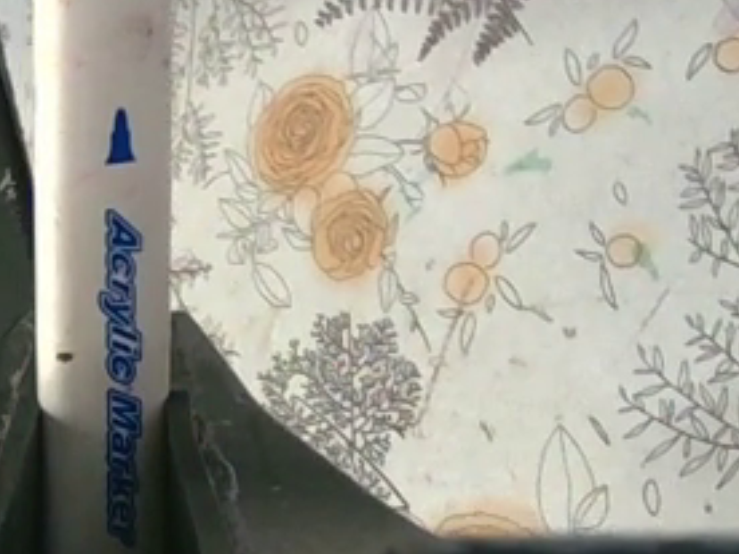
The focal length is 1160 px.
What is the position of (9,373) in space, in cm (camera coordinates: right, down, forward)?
(-3.6, 1.0, 11.4)

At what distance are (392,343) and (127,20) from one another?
23.4 centimetres

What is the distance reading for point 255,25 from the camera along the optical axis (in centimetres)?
39.0

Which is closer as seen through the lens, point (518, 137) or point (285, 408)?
point (518, 137)

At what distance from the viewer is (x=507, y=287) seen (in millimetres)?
310

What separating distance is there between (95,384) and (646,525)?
197mm

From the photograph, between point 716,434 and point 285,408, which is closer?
point 716,434

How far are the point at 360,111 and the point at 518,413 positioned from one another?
106 millimetres

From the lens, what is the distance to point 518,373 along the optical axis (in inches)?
11.87

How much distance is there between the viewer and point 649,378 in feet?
0.929

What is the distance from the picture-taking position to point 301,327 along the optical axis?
344 mm

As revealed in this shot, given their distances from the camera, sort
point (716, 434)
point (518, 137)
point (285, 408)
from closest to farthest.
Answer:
point (716, 434) < point (518, 137) < point (285, 408)

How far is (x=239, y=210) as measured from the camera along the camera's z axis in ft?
1.218

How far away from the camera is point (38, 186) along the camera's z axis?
3.94 inches

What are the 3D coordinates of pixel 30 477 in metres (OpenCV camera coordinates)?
(-0.030, 0.018, 0.099)

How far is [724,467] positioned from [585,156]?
0.082 meters

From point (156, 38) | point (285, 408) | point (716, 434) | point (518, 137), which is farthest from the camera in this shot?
point (285, 408)

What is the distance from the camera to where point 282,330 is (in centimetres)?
34.9

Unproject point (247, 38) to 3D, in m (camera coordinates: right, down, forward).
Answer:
(-0.042, -0.081, 0.390)

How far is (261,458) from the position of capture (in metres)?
0.096

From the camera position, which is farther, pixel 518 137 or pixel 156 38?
pixel 518 137

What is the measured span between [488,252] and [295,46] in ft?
0.345
